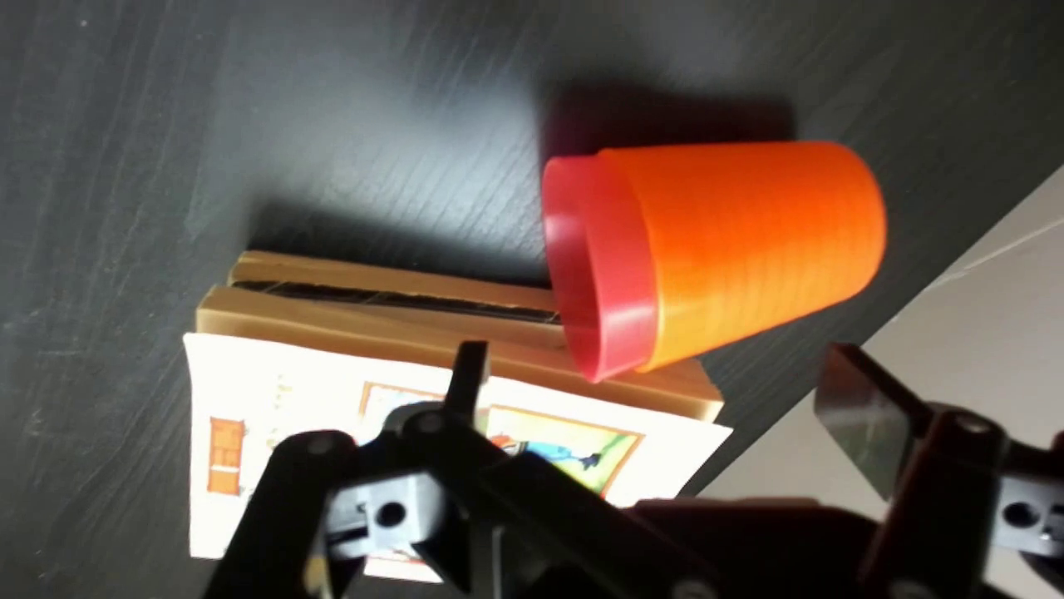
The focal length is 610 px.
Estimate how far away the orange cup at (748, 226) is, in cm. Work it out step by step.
Physical span ~ 6.2 cm
Endpoints: (733, 144), (768, 327)
Span in the image = sqrt((768 - 733)**2 + (327 - 144)**2) = 186 px
Distance = focal length * physical span / span in the image = 610 * 6.2 / 186 = 20.3 cm
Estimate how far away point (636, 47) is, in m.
0.216
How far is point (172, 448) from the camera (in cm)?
29.0
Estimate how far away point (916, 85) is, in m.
0.234
